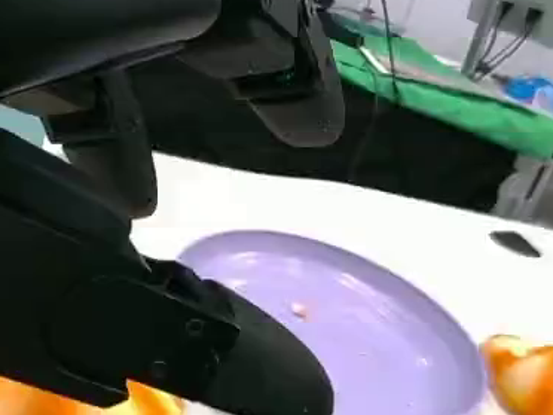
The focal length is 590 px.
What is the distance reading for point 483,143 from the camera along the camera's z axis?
100.8cm

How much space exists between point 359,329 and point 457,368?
65 millimetres

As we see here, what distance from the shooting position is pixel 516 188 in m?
1.050

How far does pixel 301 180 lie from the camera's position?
2.173ft

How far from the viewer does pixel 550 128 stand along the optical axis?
1.006m

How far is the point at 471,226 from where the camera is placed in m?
0.692

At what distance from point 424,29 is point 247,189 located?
6.107 ft

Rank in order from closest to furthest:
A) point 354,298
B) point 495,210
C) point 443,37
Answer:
point 354,298 < point 495,210 < point 443,37

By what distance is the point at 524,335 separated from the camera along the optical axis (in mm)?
477

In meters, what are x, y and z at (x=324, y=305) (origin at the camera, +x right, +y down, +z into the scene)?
(0.033, 0.068, 0.413)

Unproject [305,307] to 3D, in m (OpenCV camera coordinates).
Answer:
(0.019, 0.067, 0.403)

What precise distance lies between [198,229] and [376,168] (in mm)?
584

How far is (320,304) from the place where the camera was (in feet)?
1.351

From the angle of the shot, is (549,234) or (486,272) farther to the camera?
(549,234)

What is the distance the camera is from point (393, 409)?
1.102ft

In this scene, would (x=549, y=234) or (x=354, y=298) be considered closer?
(x=354, y=298)

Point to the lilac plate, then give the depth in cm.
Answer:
(416, 365), 38.3 cm

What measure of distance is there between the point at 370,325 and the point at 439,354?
0.047 meters
